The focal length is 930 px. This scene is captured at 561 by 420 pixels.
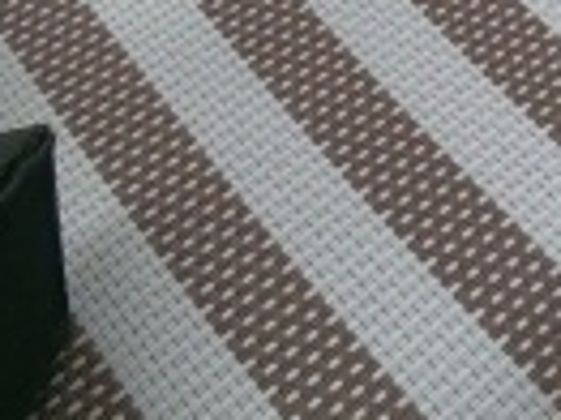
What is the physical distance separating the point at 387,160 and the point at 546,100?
2.1 centimetres

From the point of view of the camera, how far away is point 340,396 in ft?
0.324

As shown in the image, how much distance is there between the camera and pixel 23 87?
0.117 meters

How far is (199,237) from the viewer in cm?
10.7

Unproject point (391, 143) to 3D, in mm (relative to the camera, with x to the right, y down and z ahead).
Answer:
(13, -8, 110)

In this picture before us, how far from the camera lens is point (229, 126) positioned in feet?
0.370

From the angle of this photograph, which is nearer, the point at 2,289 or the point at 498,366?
the point at 2,289

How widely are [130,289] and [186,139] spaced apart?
19 mm

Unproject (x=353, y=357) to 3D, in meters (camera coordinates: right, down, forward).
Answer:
(0.008, 0.016, 0.100)

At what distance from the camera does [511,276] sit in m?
0.103

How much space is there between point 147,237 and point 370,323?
0.027 metres

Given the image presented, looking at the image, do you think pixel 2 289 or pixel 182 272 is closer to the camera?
pixel 2 289

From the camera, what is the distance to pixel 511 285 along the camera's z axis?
0.337 ft

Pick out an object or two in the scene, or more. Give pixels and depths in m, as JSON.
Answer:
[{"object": "striped placemat", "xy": [374, 49], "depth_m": 0.116}]

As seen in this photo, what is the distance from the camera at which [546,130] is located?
11.0 cm

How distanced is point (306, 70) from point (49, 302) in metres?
0.043

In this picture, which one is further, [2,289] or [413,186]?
[413,186]

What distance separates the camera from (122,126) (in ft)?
0.373
